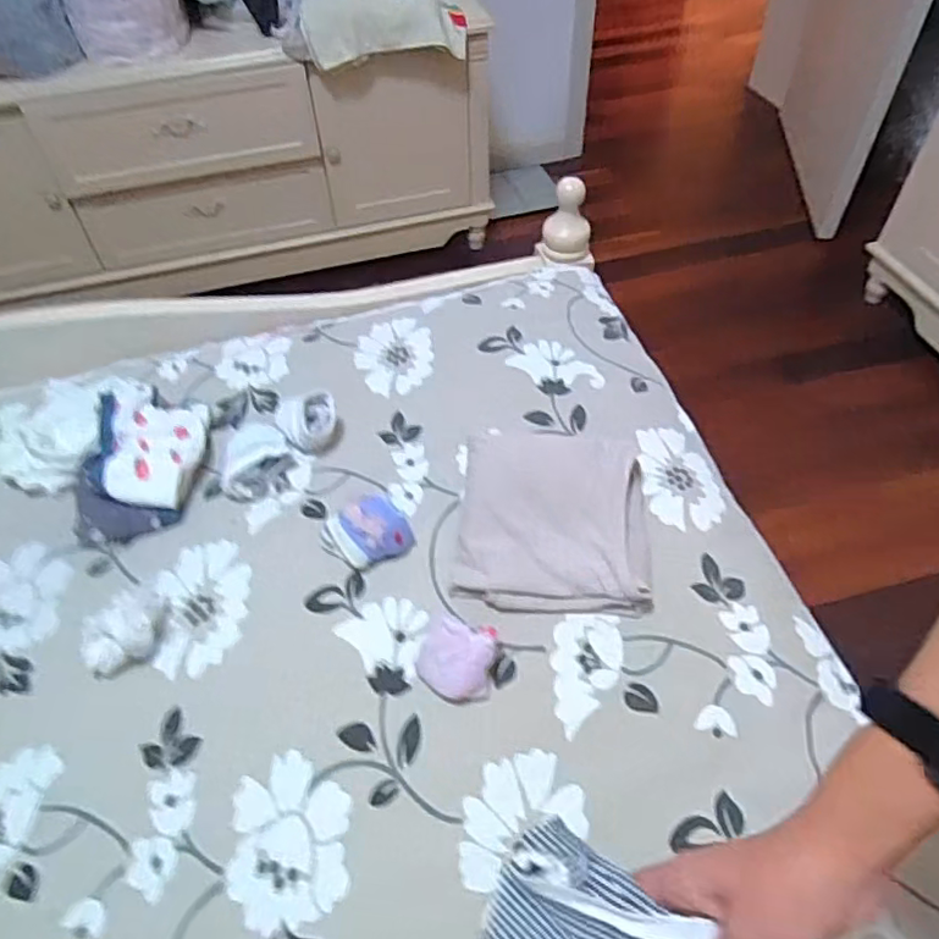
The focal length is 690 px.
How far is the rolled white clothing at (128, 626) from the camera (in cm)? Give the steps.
Edges: (124, 591), (123, 672)
Physical size ≈ 8.2 cm
Size in the image = √((124 − 123)² + (672 − 591)²) = 81 px
Depth = focal length × physical size ÷ size in the image = 690 × 8.2 ÷ 81 = 69.9 cm
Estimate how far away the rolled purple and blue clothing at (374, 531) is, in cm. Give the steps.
Edges: (331, 551), (404, 512)
Physical size ≈ 9.1 cm
Size in the image = √((404 − 331)² + (551 − 512)²) = 83 px
Depth = focal length × physical size ÷ size in the image = 690 × 9.1 ÷ 83 = 75.7 cm
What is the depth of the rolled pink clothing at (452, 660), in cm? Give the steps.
Edges: (467, 625), (443, 700)
Physical size ≈ 7.6 cm
Size in the image = √((467 − 443)² + (700 − 625)²) = 79 px
Depth = focal length × physical size ÷ size in the image = 690 × 7.6 ÷ 79 = 66.4 cm
